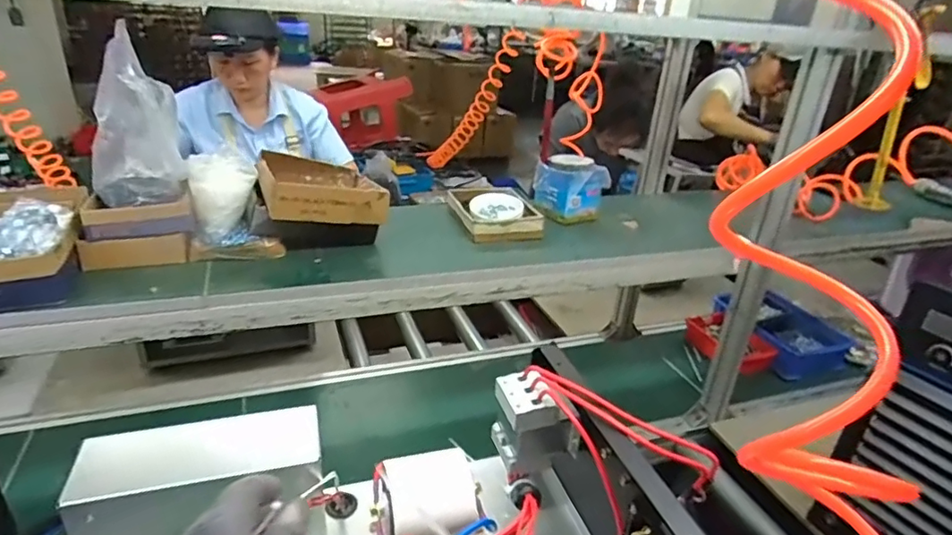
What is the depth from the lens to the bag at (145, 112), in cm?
80.7
